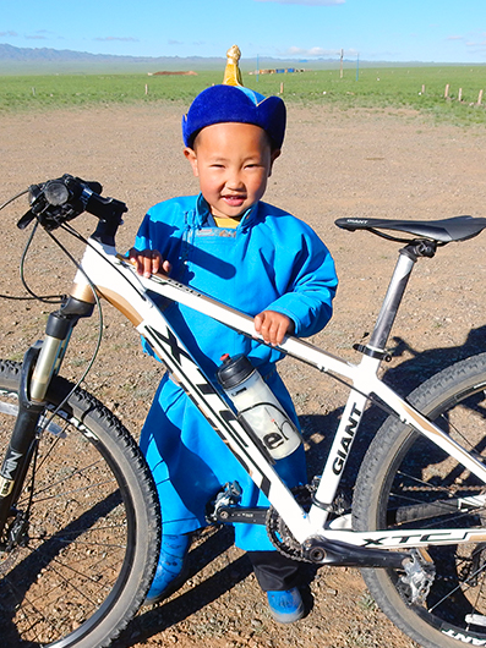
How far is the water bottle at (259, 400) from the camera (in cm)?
211.3
